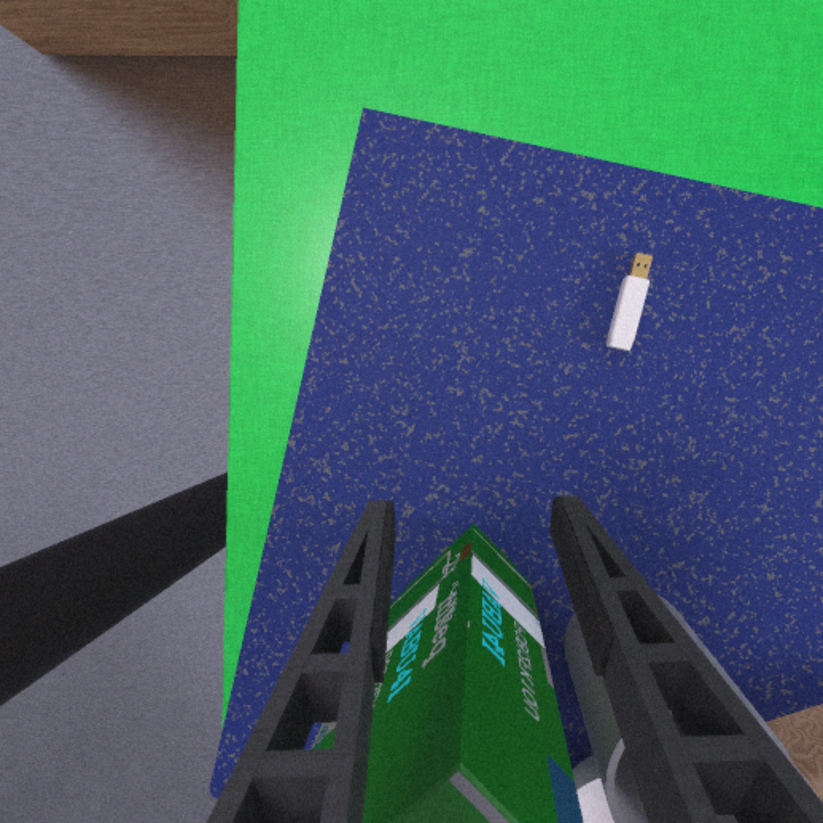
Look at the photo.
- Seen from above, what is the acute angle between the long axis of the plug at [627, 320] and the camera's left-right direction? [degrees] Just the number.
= 77
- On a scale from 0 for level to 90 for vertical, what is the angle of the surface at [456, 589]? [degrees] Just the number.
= 90
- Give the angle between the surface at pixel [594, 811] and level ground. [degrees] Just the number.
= 0
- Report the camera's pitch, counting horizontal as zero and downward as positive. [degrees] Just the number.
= 80
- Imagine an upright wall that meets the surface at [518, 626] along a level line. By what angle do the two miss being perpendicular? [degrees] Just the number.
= 90
